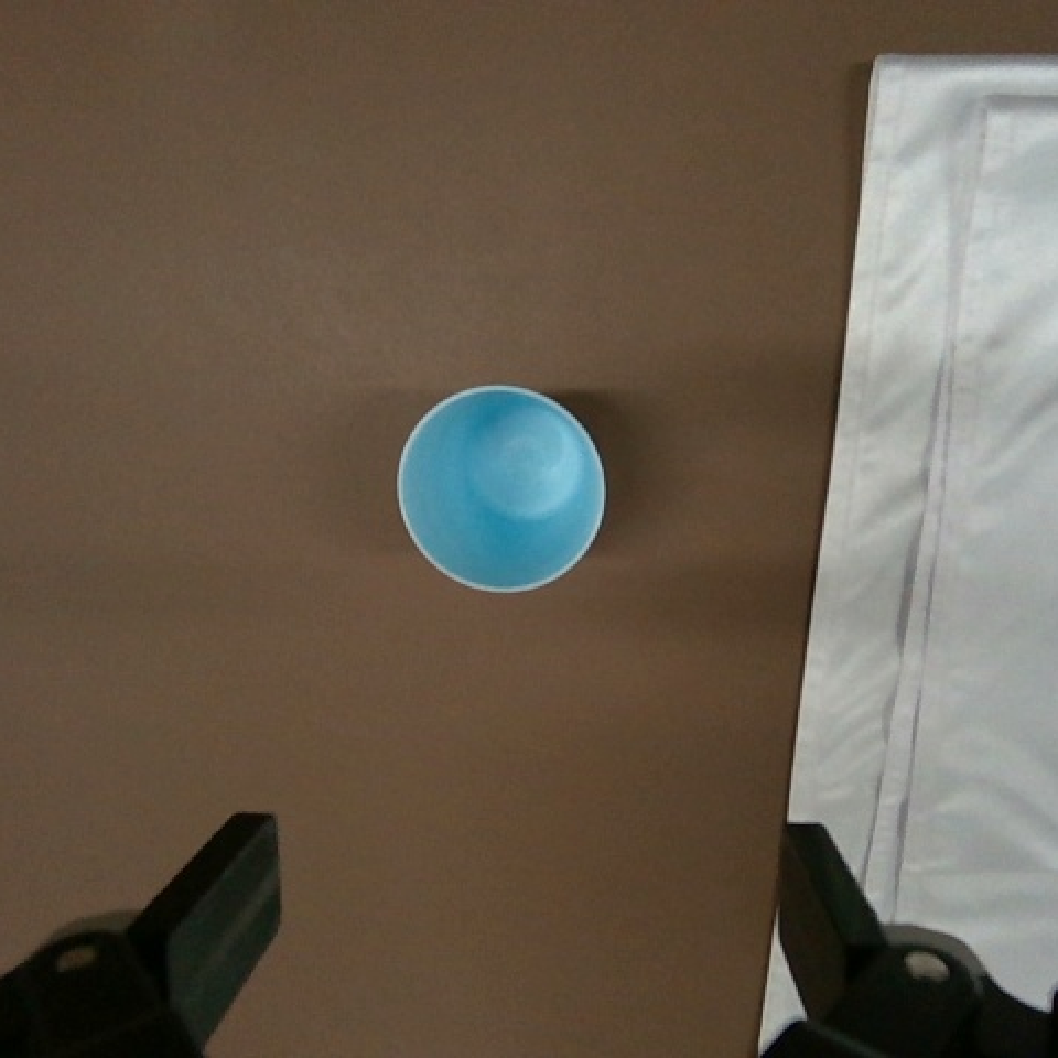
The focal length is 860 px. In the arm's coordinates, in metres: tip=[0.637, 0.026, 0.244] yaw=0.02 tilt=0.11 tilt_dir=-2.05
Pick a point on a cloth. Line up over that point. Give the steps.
Cloth: at (1041, 726)
Spot straight below the gripper: (588, 577)
Offset right in the picture: about 0.214 m
Offset up in the picture: about -0.074 m
Picture right, in the arm's axes = (cos(yaw), sin(yaw)) = (cos(0.02), sin(0.02)) = (1.000, 0.020)
Picture up, in the arm's axes = (-sin(yaw), cos(yaw)) = (-0.020, 1.000)
Move = offset right * picture right + offset up * picture up = 0.214 * (1.000, 0.020) + (-0.074) * (-0.020, 1.000) = (0.215, -0.070) m
Target = tip + move = (0.637, 0.026) + (0.215, -0.070) = (0.852, -0.044) m
Length of the move = sqrt(0.215^2 + (-0.070)^2) = 0.226 m
Lined up to begin with (within 0.02 m)? 0.226 >= 0.02, so no
